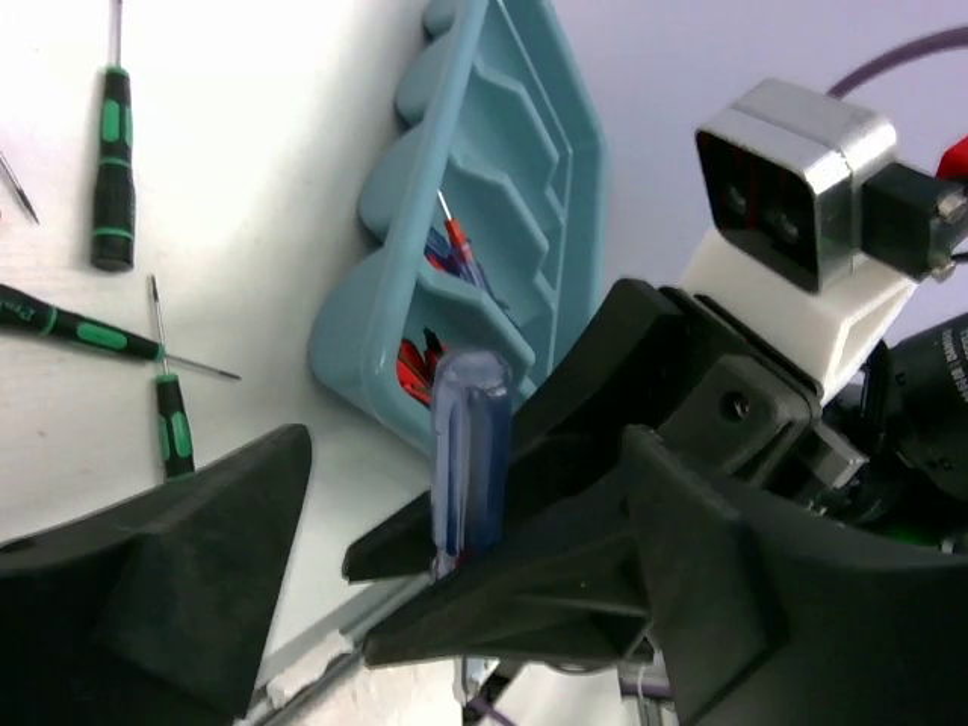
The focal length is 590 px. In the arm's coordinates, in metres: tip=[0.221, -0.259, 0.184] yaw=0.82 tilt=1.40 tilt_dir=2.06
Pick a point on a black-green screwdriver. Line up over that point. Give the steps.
Black-green screwdriver: at (173, 419)
Spot straight below the gripper: (57, 484)
Error right in the picture ≈ 0.039 m
Error up in the picture ≈ 0.033 m
Picture right, in the arm's axes = (cos(yaw), sin(yaw)) = (cos(0.82), sin(0.82)) = (0.682, 0.731)
Picture up, in the arm's axes = (-sin(yaw), cos(yaw)) = (-0.731, 0.682)
Move = error right × picture right + error up × picture up = 0.039 × (0.682, 0.731) + 0.033 × (-0.731, 0.682) = (0.002, 0.051) m
Target = tip + move = (0.221, -0.259) + (0.002, 0.051) = (0.223, -0.208) m
Length of the move = √(0.002² + 0.051²) = 0.051 m
Lined up already (within 0.02 m)? 0.051 ≥ 0.02, so no
